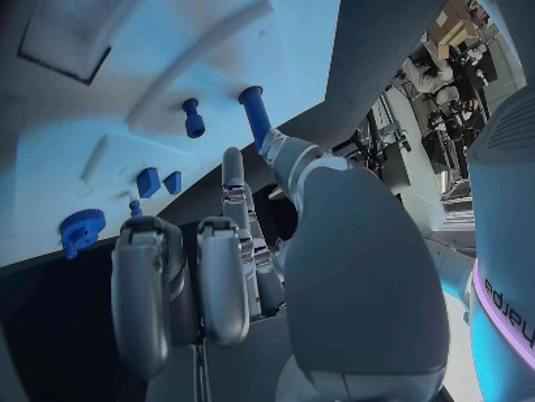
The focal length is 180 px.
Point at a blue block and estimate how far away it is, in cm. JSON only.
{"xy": [148, 180], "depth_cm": 13.2}
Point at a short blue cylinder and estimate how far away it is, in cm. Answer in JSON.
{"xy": [251, 98], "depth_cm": 13.0}
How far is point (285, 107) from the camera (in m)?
0.196
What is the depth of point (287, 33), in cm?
9.7
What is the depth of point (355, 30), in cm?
12.9
